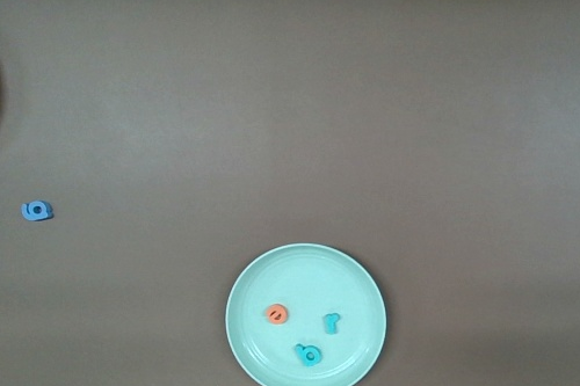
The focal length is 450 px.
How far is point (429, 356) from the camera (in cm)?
57.4
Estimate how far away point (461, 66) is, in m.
0.532
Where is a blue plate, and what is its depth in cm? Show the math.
Position in the image: (313, 355)
Edge pixels: (226, 321), (385, 321)
Size in pixels = 385 - 226 = 159 px
True size: about 19.7 cm
Depth = focal length * true size / size in pixels = 450 * 19.7 / 159 = 55.8 cm
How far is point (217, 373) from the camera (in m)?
0.591
